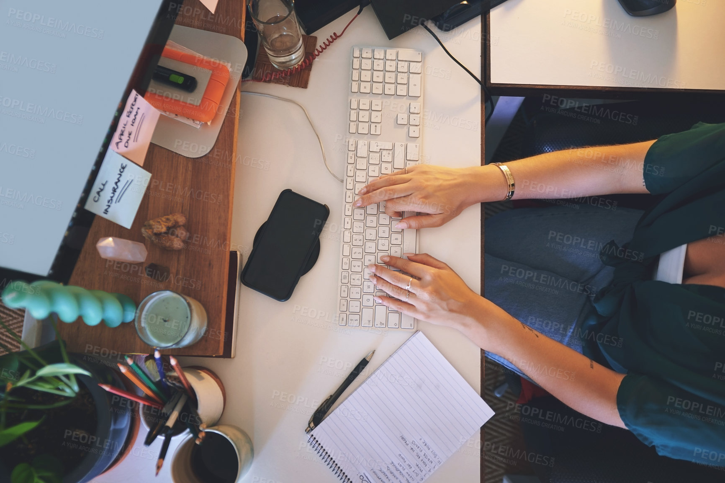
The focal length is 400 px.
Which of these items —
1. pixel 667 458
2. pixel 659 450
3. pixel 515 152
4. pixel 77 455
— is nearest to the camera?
pixel 77 455

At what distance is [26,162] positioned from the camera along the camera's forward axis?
0.48 metres

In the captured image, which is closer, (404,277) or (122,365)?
(122,365)

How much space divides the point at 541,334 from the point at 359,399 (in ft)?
1.35

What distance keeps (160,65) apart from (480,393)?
0.87 meters

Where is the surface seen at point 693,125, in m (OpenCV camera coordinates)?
(0.72, -0.25, 0.87)

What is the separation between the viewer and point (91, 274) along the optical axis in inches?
27.0

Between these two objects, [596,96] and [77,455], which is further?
[596,96]

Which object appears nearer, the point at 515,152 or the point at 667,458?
the point at 667,458

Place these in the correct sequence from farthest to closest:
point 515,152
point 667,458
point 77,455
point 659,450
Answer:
point 515,152 → point 667,458 → point 659,450 → point 77,455

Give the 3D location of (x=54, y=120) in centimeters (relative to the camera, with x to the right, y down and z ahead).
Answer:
(-37, -15, 49)

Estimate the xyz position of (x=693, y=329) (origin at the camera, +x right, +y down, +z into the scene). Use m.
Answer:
(0.60, 0.16, 0.72)

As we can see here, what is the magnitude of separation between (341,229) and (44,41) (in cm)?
53

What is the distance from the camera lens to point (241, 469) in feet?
2.14

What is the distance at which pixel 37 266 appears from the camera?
0.50m

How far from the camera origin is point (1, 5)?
476 millimetres

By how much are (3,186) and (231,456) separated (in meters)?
0.53

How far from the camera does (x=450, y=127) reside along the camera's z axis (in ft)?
2.83

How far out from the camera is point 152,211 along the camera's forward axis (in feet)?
2.37

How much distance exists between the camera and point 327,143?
856mm

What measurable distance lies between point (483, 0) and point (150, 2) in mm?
663

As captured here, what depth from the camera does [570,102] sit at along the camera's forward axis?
4.00ft

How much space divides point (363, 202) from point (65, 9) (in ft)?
1.71
